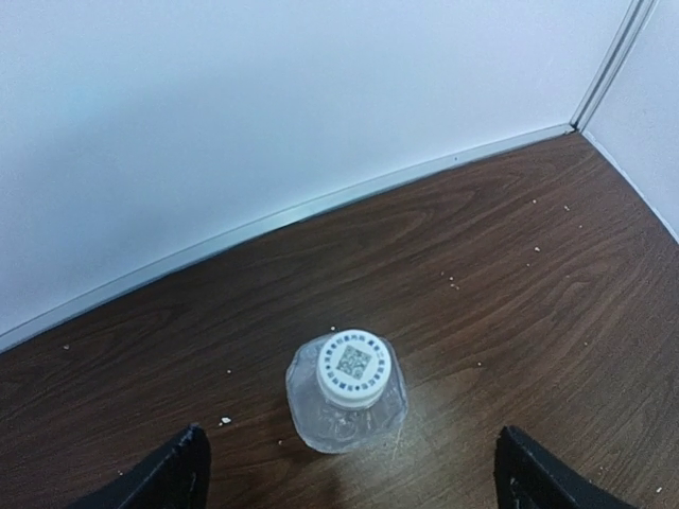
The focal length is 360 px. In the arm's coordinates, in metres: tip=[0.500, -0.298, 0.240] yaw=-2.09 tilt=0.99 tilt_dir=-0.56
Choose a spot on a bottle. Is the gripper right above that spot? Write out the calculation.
Bottle: pixel (347, 400)
Going straight down, the gripper lands at: (337, 461)
Offset right in the picture ≈ 0.000 m
Offset up in the picture ≈ 0.022 m
Picture right, in the arm's axes = (cos(yaw), sin(yaw)) = (cos(-2.09), sin(-2.09)) = (-0.496, -0.868)
Picture up, in the arm's axes = (-sin(yaw), cos(yaw)) = (0.868, -0.496)
Move = offset right · picture right + offset up · picture up = 0.000 · (-0.496, -0.868) + 0.022 · (0.868, -0.496) = (0.019, -0.011) m
Target = tip + move = (0.500, -0.298) + (0.019, -0.011) = (0.519, -0.309) m
Distance to move = √(0.019² + (-0.011)²) = 0.022 m
Lined up (within 0.02 m)? 0.022 ≥ 0.02, so no
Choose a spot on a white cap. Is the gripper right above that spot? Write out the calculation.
White cap: pixel (354, 360)
Going straight down, the gripper lands at: (337, 461)
Offset right in the picture ≈ 0.002 m
Offset up in the picture ≈ 0.038 m
Picture right, in the arm's axes = (cos(yaw), sin(yaw)) = (cos(-2.09), sin(-2.09)) = (-0.496, -0.868)
Picture up, in the arm's axes = (-sin(yaw), cos(yaw)) = (0.868, -0.496)
Move = offset right · picture right + offset up · picture up = 0.002 · (-0.496, -0.868) + 0.038 · (0.868, -0.496) = (0.032, -0.021) m
Target = tip + move = (0.500, -0.298) + (0.032, -0.021) = (0.532, -0.319) m
Distance to move = √(0.032² + (-0.021)²) = 0.038 m
Lined up (within 0.02 m)? 0.038 ≥ 0.02, so no
